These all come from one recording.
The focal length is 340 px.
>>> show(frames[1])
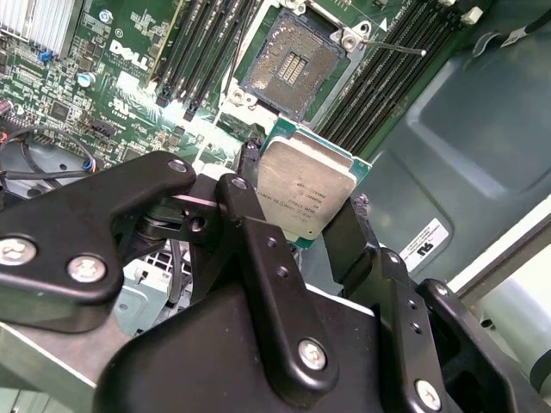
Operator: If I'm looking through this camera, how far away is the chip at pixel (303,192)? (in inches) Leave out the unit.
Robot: 5.8
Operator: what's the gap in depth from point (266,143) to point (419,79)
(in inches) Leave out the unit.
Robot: 4.1
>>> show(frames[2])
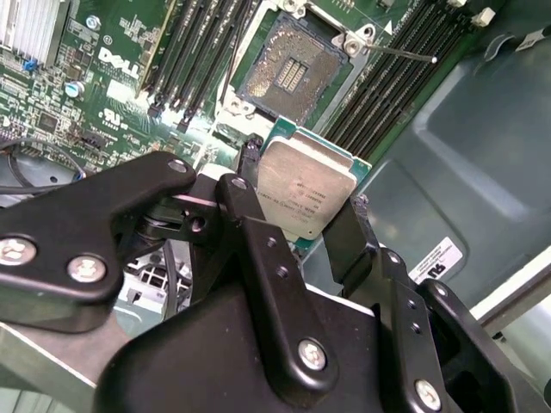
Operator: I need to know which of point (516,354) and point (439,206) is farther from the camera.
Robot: point (516,354)
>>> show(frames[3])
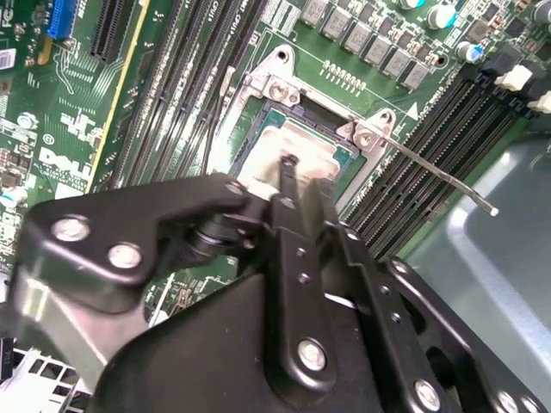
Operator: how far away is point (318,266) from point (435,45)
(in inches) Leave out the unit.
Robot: 4.5
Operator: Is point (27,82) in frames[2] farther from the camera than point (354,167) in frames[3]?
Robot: Yep
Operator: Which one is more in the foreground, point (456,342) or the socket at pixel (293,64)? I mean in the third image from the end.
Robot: point (456,342)
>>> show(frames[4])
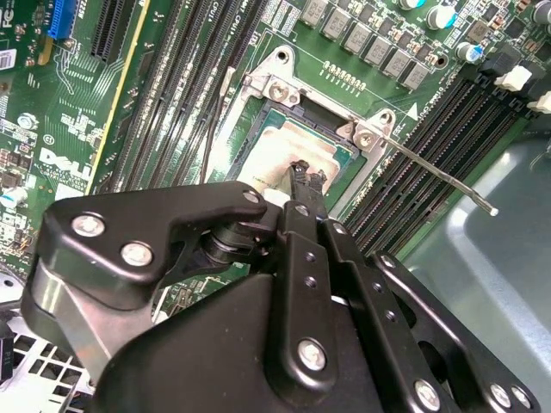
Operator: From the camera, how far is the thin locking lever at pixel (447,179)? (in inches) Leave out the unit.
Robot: 4.6
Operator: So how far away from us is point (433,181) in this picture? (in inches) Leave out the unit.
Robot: 6.9
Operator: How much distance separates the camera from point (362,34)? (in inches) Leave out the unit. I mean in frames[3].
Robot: 5.4
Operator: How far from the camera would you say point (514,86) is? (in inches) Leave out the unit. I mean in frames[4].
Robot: 5.3
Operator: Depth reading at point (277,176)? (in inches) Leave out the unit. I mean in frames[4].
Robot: 6.6
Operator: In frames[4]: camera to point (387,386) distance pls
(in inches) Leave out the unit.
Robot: 2.8
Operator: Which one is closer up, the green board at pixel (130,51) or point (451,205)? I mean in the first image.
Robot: point (451,205)
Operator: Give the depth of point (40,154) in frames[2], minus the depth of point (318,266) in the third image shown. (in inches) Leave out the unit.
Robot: 6.1
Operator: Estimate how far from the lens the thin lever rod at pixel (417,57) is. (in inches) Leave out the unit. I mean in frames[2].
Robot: 6.4
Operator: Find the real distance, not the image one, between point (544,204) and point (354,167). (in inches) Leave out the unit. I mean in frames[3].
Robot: 3.3
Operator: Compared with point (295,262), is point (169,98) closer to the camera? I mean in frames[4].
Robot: Nope
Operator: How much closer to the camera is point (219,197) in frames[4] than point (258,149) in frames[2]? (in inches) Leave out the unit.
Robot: 1.6
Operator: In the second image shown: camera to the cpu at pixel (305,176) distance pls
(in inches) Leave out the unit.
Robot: 5.8
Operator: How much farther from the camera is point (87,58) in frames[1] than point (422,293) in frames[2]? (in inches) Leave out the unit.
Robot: 4.6
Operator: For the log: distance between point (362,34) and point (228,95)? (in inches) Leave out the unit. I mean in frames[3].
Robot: 2.5
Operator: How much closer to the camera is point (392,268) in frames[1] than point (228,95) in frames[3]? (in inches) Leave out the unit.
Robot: 1.5
